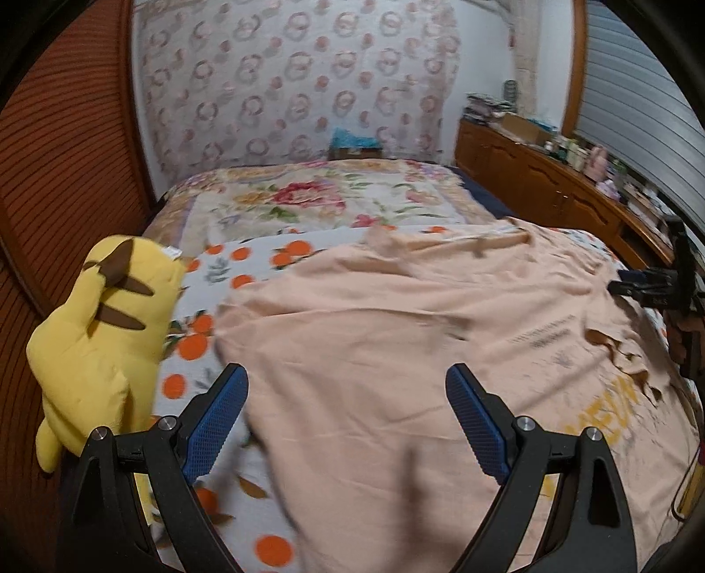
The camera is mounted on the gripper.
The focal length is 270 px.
The peach T-shirt at x=397, y=318 has a depth from the camera of 0.200 meters.
Along the camera's viewing axis, the orange-patterned blanket at x=247, y=265 is 0.249 meters out.
The estimated depth of pixel x=490, y=423 from the camera is 0.070 meters.
Going straight from the peach T-shirt at x=397, y=318 to the orange-patterned blanket at x=247, y=265 covers 0.148 meters.
Relative to the camera, pixel x=360, y=182 sits at a depth of 1.070 meters.
